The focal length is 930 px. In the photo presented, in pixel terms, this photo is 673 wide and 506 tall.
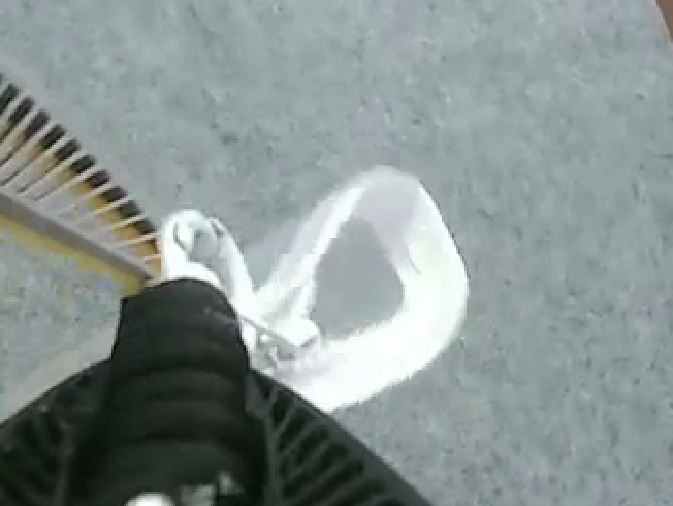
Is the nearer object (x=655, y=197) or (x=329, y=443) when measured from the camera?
(x=329, y=443)

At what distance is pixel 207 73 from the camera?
44.3cm

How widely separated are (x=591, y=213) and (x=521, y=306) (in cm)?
7.4

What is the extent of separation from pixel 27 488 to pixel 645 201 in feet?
1.554

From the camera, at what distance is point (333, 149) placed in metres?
0.456

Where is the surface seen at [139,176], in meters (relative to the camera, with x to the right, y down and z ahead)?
(-0.087, -0.034, 0.409)

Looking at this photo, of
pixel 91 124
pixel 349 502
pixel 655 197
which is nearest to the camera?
pixel 349 502

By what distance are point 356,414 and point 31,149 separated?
0.913 ft

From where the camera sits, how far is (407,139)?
0.476 meters

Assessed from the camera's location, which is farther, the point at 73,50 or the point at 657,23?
the point at 657,23

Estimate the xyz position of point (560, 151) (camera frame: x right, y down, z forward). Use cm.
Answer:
(11.8, -5.4, 51.4)

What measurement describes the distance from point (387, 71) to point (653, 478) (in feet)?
0.769

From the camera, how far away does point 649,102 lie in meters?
0.555

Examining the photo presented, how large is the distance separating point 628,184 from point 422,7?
0.146 m

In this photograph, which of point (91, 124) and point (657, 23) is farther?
point (657, 23)

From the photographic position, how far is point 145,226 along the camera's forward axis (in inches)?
6.63

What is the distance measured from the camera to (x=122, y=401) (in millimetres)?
114

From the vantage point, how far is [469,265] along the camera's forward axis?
46.5cm

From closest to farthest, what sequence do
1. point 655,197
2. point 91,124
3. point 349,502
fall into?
point 349,502, point 91,124, point 655,197

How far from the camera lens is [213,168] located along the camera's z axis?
426mm

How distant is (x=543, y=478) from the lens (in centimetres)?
43.9

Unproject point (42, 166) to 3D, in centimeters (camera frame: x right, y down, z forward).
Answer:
(-5.0, -1.5, 15.5)

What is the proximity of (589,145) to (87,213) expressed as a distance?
16.09 inches
